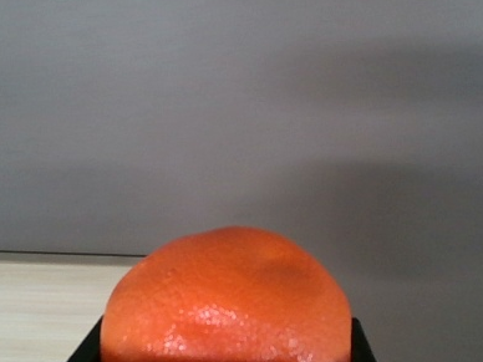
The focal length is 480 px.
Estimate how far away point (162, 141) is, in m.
0.293
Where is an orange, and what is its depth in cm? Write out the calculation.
Location: (227, 326)
Opposite edges: (101, 345), (350, 345)
Apparent size = 350 - 101 = 249 px
Real size: about 6.6 cm
Depth = focal length * real size / apparent size = 480 * 6.6 / 249 = 12.7 cm
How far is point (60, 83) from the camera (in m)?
0.288
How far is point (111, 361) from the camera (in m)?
0.125
